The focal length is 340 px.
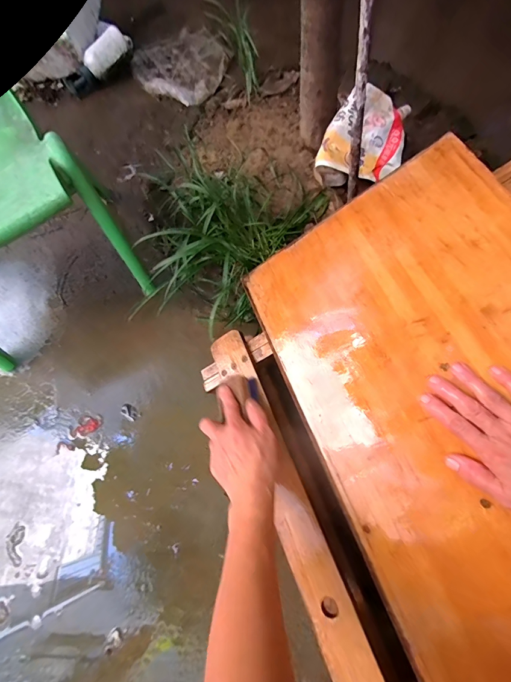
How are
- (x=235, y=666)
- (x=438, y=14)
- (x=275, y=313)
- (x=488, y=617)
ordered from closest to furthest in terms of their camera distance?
(x=235, y=666)
(x=488, y=617)
(x=275, y=313)
(x=438, y=14)

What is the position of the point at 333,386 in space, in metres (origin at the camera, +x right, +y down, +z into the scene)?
(0.102, 0.060, 0.451)

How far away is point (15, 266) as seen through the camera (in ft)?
2.36

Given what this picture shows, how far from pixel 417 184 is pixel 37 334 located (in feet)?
2.25

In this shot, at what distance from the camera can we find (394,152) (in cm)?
65.2

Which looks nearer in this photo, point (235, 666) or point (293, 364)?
point (235, 666)

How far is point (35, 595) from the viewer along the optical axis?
1.595 feet

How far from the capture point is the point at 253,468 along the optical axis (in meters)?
0.39

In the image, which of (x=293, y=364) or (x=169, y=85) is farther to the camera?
(x=169, y=85)

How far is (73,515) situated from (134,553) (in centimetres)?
11.4

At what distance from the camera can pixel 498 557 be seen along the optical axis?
1.102 feet

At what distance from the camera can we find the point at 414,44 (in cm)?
138.4

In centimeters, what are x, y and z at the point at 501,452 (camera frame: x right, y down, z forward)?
(23.6, 10.7, 33.1)

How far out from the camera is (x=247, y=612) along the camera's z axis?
0.27 m

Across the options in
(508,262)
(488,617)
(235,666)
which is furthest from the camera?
(508,262)

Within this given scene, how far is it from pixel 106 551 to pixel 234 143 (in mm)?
812

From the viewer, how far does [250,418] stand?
0.45 m

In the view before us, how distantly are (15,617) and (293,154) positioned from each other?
90.7 centimetres

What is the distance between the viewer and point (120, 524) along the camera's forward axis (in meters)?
0.52

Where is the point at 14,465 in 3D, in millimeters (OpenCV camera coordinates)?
(-391, 202, 559)

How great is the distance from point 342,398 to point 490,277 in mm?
218

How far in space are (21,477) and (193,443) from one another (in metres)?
0.28

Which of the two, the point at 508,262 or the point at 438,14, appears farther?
the point at 438,14
